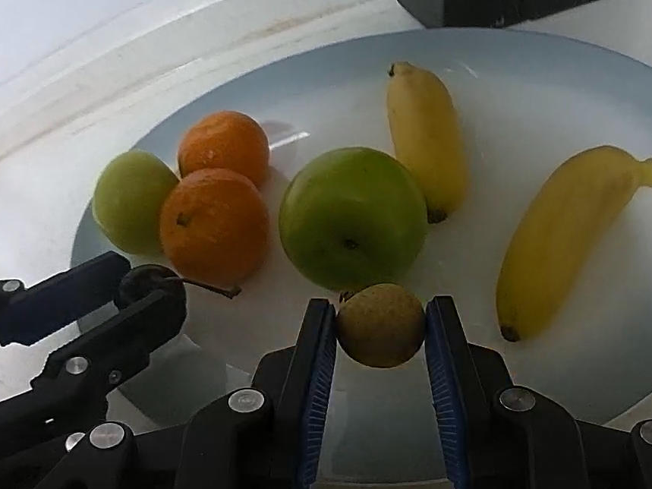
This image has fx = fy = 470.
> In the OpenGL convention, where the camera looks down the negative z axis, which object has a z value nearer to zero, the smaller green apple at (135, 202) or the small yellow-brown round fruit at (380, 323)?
the small yellow-brown round fruit
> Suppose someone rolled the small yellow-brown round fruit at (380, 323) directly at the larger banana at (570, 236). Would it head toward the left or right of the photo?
right
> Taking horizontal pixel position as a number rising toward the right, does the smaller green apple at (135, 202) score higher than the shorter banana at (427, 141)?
no
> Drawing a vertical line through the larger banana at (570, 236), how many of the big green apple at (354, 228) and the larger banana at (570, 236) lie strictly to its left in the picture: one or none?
one
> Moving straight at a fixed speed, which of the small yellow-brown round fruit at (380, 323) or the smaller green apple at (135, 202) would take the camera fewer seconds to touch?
the small yellow-brown round fruit
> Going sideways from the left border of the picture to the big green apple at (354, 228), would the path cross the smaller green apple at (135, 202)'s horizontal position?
yes
